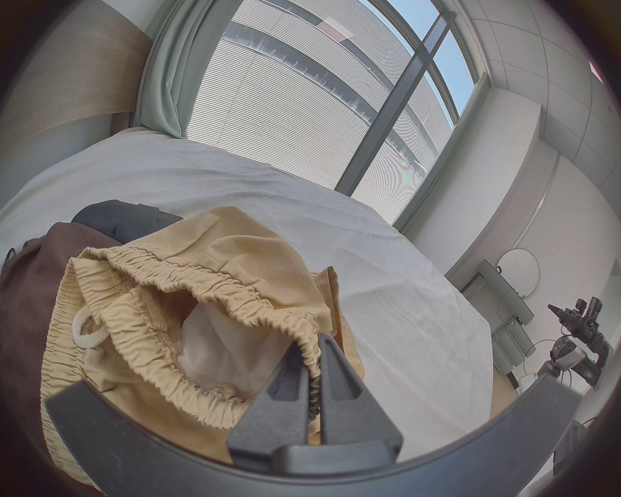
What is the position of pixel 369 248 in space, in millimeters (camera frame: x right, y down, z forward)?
(214, -3, 583)

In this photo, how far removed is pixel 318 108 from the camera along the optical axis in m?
0.94

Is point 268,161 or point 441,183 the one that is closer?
point 268,161

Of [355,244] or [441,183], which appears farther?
[441,183]

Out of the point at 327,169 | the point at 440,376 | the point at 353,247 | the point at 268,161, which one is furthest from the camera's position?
the point at 327,169

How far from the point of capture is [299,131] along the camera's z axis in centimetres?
100.6

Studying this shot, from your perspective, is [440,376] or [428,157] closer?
[440,376]

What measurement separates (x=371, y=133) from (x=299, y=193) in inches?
41.39

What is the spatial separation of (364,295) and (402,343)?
0.12m

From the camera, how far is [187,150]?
527 mm

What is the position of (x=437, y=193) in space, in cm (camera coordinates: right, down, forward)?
(154.9, -67.1, 166.9)

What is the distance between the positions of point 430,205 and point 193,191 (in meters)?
2.28

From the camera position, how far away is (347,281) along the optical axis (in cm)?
34.2

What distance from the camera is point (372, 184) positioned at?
4.896 feet

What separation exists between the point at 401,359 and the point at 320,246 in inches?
11.54

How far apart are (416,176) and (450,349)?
75.66 inches

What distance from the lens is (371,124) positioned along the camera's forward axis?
1.19 meters

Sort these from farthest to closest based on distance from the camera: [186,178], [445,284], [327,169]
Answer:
[327,169], [445,284], [186,178]

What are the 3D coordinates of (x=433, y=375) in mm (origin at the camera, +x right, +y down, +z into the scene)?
(240, 246, 229)

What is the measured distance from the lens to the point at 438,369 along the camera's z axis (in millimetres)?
247

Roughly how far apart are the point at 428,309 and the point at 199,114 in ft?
4.46

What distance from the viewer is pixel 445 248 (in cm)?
161.6

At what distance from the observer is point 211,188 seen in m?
0.36
